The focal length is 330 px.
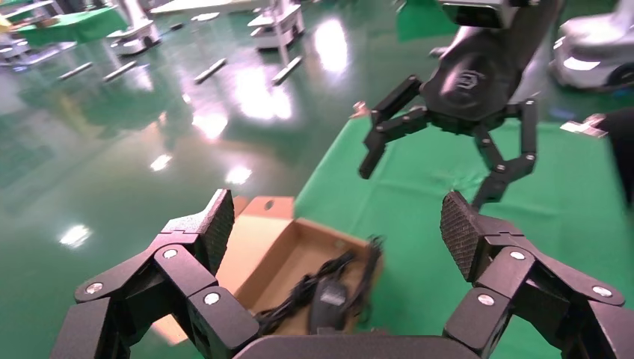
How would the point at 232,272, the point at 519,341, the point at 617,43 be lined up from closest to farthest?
the point at 519,341
the point at 232,272
the point at 617,43

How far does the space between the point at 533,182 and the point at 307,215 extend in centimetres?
44.3

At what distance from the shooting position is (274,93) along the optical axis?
2483 mm

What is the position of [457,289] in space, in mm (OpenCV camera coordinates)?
(217, 164, 503)

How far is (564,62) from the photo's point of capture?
1.79 meters

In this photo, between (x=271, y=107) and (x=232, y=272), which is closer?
(x=232, y=272)

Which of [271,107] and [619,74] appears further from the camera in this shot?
[271,107]

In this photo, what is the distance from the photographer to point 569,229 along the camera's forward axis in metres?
0.53

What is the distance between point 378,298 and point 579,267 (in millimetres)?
303

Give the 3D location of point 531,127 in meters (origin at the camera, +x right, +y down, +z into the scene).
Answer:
(0.211, -0.055, 0.320)

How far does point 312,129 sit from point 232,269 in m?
1.51

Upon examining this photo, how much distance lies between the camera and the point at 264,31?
3241 millimetres

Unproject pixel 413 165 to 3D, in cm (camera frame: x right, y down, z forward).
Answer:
(20.9, -3.9, 70.7)

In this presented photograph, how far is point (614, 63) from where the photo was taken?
5.316ft

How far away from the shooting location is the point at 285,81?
8.486 ft

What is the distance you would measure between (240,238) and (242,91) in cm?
214.8

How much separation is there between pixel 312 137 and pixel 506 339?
163.6 cm

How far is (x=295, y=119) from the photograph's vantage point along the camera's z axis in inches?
85.17

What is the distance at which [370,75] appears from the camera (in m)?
2.45

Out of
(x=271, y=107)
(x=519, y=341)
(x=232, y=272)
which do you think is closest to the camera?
(x=519, y=341)

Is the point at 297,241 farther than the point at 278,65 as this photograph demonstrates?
No

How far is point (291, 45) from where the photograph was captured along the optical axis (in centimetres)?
327.1

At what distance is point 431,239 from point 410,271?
0.245ft
